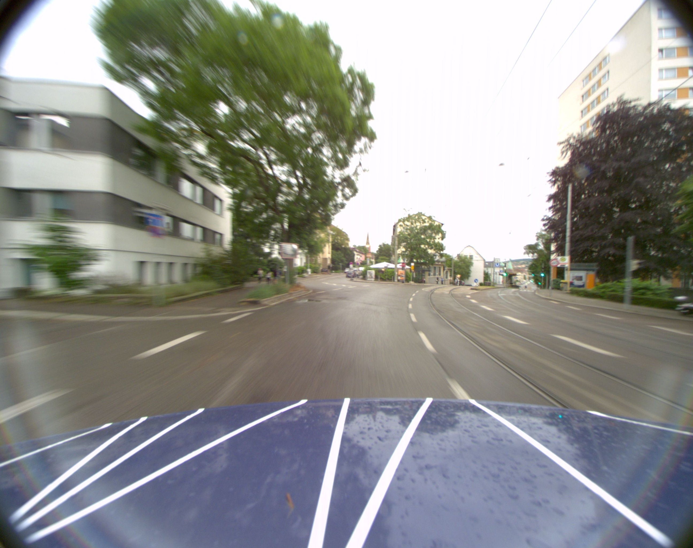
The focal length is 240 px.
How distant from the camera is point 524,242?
7575 cm

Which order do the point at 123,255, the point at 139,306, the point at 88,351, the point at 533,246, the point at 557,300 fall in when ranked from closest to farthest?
the point at 88,351 → the point at 139,306 → the point at 123,255 → the point at 557,300 → the point at 533,246

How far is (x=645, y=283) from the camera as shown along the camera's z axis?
56.1 feet

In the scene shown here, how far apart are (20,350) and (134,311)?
3.79m

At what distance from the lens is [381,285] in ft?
74.7

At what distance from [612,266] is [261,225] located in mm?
34353

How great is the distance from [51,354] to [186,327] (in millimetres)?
2518

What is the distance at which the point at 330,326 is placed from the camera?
737 cm

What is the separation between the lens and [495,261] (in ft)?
130

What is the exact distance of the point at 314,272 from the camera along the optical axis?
196 feet

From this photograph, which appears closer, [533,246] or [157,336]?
[157,336]

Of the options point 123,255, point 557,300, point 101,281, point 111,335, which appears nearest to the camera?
point 111,335

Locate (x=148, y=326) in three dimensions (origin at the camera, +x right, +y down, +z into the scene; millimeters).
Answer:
(-5730, 1413, 7005)

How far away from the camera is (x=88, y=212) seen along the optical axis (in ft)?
36.7

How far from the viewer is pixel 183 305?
10.3 m

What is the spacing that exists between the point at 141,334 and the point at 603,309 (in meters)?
21.0

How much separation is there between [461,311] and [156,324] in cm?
1093

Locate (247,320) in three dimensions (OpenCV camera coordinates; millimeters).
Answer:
(-3316, 1444, 8051)

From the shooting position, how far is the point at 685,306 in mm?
13379

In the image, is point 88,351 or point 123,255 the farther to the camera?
point 123,255

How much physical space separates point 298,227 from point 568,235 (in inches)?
1195

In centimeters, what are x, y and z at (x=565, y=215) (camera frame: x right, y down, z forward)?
(2556, -719, 2852)

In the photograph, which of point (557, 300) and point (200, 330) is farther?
point (557, 300)
